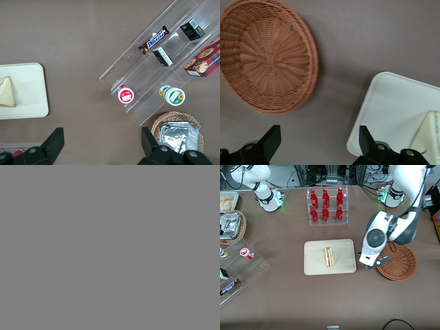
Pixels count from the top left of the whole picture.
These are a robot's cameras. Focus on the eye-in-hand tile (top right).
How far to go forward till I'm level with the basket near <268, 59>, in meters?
Close to 0.229 m.
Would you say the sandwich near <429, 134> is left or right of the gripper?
Looks like right.
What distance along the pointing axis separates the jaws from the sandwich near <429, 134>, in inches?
Around 5.3 in forward.
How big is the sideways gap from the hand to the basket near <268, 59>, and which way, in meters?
0.163 m left to line up with the basket near <268, 59>.
